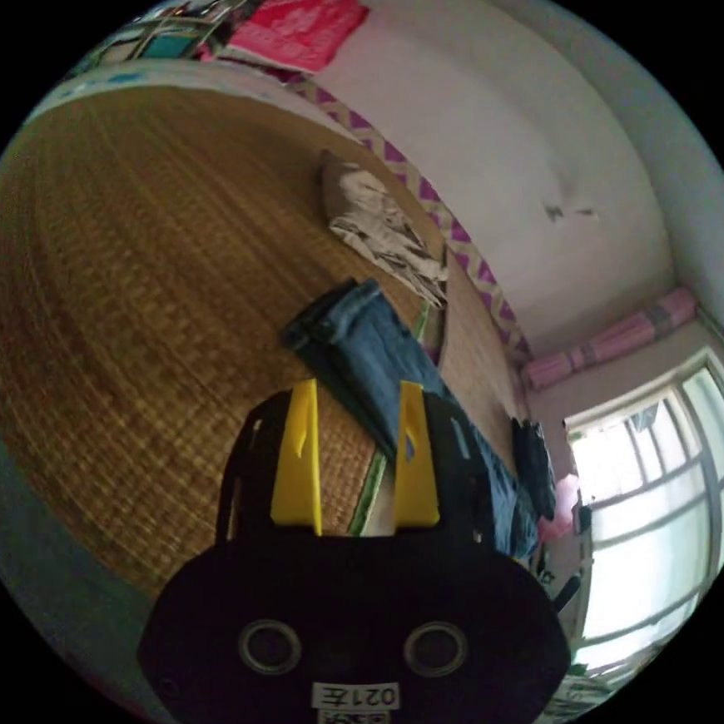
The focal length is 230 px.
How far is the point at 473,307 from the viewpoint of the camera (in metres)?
1.37

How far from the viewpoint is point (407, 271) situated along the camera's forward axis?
1.824ft

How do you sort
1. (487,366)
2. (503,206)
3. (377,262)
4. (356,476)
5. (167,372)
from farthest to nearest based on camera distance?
(503,206) > (487,366) > (377,262) > (356,476) > (167,372)

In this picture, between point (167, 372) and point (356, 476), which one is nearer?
point (167, 372)

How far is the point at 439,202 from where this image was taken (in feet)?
5.83

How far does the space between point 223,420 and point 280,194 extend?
0.41m

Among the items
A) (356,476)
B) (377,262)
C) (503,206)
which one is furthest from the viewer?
(503,206)

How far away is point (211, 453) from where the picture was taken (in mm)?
162

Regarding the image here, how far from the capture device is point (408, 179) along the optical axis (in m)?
1.70

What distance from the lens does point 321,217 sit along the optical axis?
1.398 feet

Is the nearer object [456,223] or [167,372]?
[167,372]

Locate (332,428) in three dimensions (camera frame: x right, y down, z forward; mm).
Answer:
(-34, 76, 264)

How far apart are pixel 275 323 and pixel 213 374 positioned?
97 millimetres

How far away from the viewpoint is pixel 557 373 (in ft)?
6.53

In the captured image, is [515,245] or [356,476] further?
[515,245]

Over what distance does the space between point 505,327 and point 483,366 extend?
1.77 meters

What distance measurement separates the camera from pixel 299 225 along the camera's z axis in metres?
0.36

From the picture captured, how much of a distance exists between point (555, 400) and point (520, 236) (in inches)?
65.15

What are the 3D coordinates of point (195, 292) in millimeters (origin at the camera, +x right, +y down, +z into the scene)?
(-168, -73, 200)

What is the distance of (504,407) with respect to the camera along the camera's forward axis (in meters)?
1.03

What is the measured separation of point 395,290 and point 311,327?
1.033 feet

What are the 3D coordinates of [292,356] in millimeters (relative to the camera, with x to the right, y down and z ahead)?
(-79, -7, 260)

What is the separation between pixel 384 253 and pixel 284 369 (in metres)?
0.36
